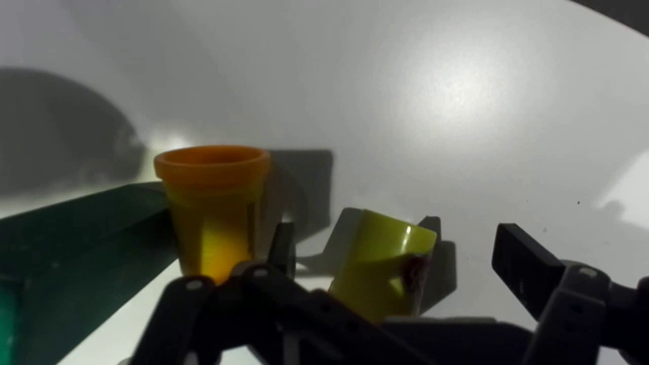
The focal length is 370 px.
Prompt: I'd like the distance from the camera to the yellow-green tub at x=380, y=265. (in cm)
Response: About 16.3 centimetres.

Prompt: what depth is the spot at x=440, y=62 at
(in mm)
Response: About 190 millimetres.

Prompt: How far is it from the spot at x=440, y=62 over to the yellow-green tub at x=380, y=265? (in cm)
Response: About 10.8 centimetres.

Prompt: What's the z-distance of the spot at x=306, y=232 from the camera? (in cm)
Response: About 20.1 centimetres.

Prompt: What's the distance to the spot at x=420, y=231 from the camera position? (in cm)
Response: About 16.4 centimetres.

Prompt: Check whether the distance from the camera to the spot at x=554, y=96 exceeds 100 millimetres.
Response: Yes.

